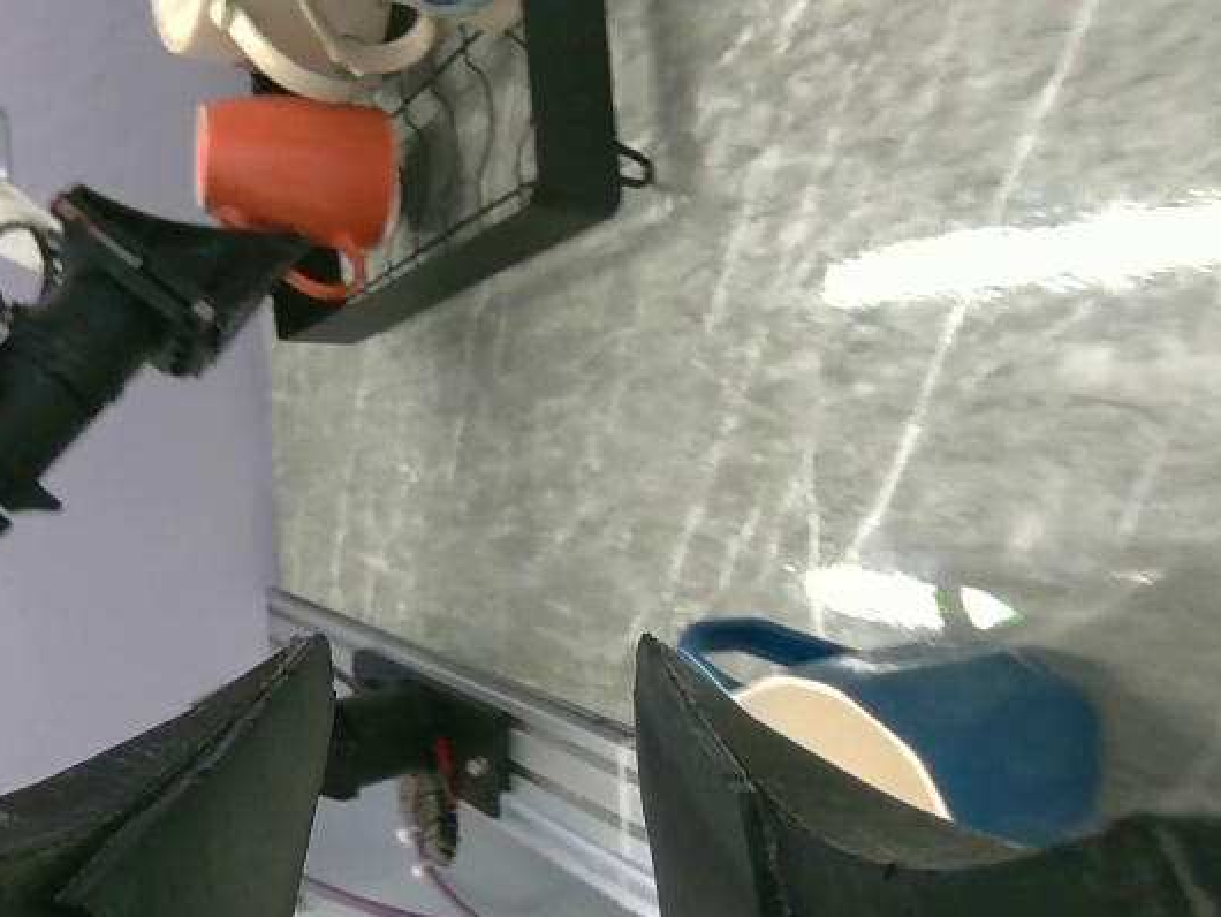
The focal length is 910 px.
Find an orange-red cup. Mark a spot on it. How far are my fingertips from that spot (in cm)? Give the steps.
Where the fingertips would meet: at (478, 660), depth ≈ 14.9 cm
Orange-red cup: at (305, 167), depth ≈ 50.1 cm
Forward = object depth - fingertip depth = 50.1 - 14.9 = 35.2 cm
Right of the fingertips ≈ -10.9 cm
Down from the fingertips ≈ -23.0 cm
Distance = √(forward² + right² + down²) = √(35.2² + (-10.9)² + (-23.0)²) = 43.4 cm
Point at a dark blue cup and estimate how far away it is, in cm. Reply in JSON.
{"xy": [1007, 743], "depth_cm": 23.8}
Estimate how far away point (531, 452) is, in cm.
51.1
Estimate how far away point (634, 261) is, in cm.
42.8
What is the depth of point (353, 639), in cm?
72.0
